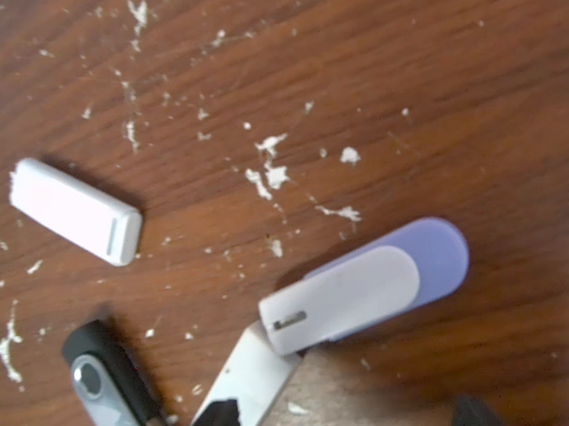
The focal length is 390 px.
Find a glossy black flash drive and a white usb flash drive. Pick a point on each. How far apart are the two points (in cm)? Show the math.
Glossy black flash drive: pixel (112, 384), depth ≈ 13.6 cm
White usb flash drive: pixel (65, 206), depth ≈ 14.9 cm
Offset in the image plane ≈ 6.3 cm
Depth offset = 14.9 - 13.6 = 1.3 cm
Straight-line distance = √(offset in the image plane² + depth offset²) = √(6.3² + 1.3²) = 6.4 cm
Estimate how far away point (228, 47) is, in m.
0.128
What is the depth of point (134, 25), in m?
0.141
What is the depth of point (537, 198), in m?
0.097
